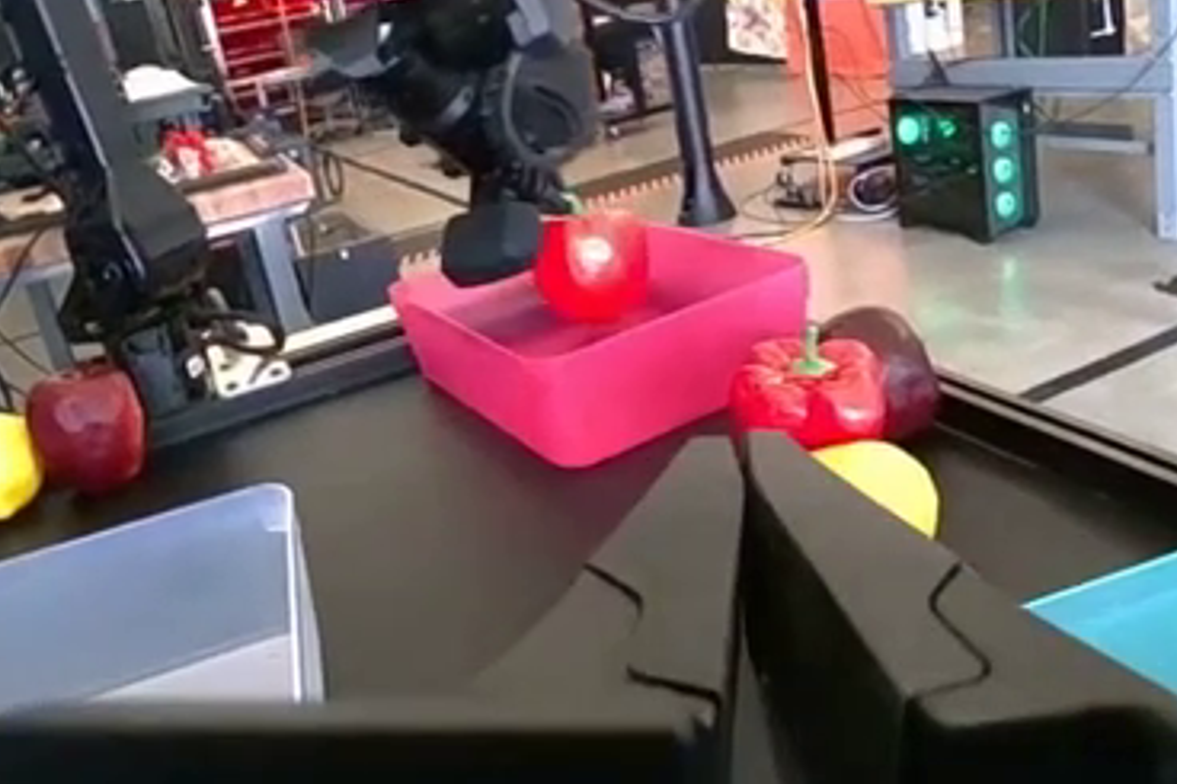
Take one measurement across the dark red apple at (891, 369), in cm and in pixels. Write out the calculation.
Real span ≈ 6.7 cm
Edge pixels: (851, 309), (929, 426)
Apparent span = √((929 − 851)² + (426 − 309)²) = 141 px
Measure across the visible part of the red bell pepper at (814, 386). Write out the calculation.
Real span ≈ 6.5 cm
Edge pixels: (732, 401), (880, 374)
Apparent span = √((880 − 732)² + (401 − 374)²) = 150 px
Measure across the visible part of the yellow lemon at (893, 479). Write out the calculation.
Real span ≈ 4.3 cm
Edge pixels: (847, 445), (940, 513)
Apparent span = √((940 − 847)² + (513 − 445)²) = 115 px
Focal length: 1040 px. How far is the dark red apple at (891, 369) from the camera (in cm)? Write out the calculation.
Depth = focal length × real span ÷ apparent span = 1040 × 6.7 ÷ 141 = 49.4 cm
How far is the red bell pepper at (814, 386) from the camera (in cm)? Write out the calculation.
Depth = focal length × real span ÷ apparent span = 1040 × 6.5 ÷ 150 = 45.1 cm
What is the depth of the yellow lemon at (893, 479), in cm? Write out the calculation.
Depth = focal length × real span ÷ apparent span = 1040 × 4.3 ÷ 115 = 38.9 cm
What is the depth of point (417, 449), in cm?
62.1
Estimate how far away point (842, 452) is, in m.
0.407
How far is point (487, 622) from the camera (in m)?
0.434
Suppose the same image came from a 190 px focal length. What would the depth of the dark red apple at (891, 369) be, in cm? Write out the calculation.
Depth = focal length × real span ÷ apparent span = 190 × 6.7 ÷ 141 = 9.0 cm
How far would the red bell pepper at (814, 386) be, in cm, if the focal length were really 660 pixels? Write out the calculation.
Depth = focal length × real span ÷ apparent span = 660 × 6.5 ÷ 150 = 28.6 cm
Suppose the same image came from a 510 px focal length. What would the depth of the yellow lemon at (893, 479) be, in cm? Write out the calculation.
Depth = focal length × real span ÷ apparent span = 510 × 4.3 ÷ 115 = 19.1 cm
